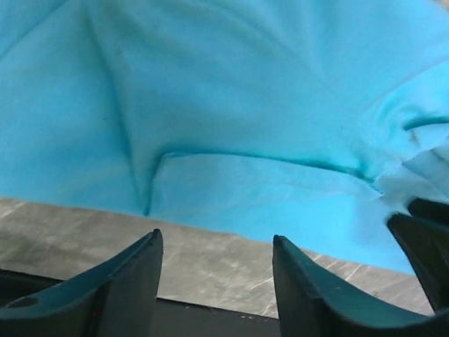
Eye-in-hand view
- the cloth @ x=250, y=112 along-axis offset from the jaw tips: 0.09 metres.
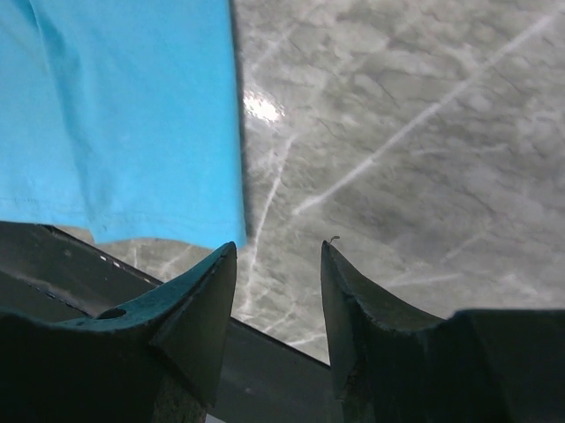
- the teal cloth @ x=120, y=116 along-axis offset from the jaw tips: 0.10 metres.
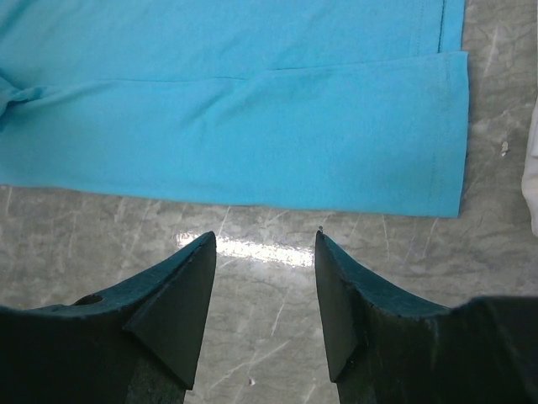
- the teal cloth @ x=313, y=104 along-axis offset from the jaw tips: 0.13 metres.
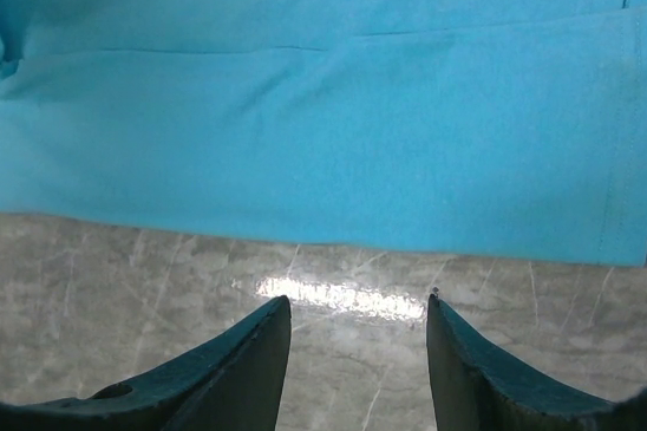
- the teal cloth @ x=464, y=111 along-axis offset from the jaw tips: 0.11 metres.
